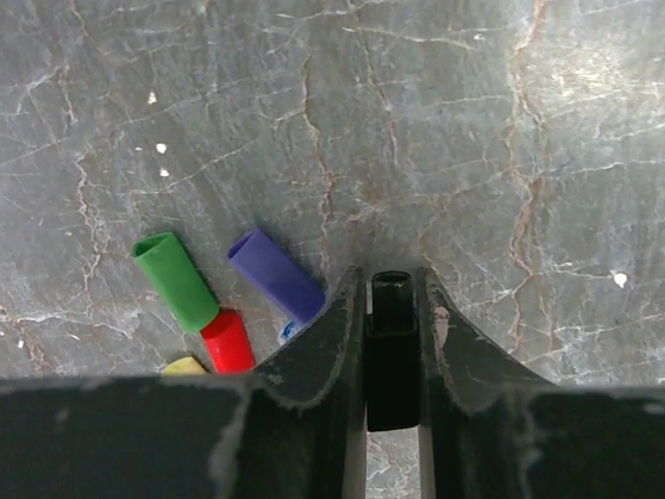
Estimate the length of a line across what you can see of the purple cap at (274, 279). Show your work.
True size ≈ 1.2 cm
Endpoints: (262, 292), (292, 261)
Size in the image = √((292 − 262)² + (292 − 261)²) = 43 px
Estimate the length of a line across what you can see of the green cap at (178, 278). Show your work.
True size ≈ 1.2 cm
Endpoints: (159, 292), (195, 268)
Size in the image = √((195 − 159)² + (292 − 268)²) = 43 px
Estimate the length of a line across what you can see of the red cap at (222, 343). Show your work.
True size ≈ 1.2 cm
Endpoints: (208, 349), (246, 336)
Size in the image = √((246 − 208)² + (349 − 336)²) = 40 px
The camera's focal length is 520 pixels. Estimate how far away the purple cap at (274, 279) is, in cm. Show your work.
Depth = focal length × true size ÷ size in the image = 520 × 1.2 ÷ 43 = 14.5 cm
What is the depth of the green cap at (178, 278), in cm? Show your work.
Depth = focal length × true size ÷ size in the image = 520 × 1.2 ÷ 43 = 14.5 cm
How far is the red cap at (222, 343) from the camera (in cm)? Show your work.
Depth = focal length × true size ÷ size in the image = 520 × 1.2 ÷ 40 = 15.6 cm
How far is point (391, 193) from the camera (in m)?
0.138
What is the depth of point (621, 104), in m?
0.122
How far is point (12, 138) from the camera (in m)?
0.138
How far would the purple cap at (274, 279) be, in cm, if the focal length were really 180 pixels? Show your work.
Depth = focal length × true size ÷ size in the image = 180 × 1.2 ÷ 43 = 5.0 cm
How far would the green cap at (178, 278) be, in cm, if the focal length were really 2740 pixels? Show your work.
Depth = focal length × true size ÷ size in the image = 2740 × 1.2 ÷ 43 = 76.5 cm
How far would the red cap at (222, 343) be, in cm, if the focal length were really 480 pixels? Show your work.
Depth = focal length × true size ÷ size in the image = 480 × 1.2 ÷ 40 = 14.4 cm
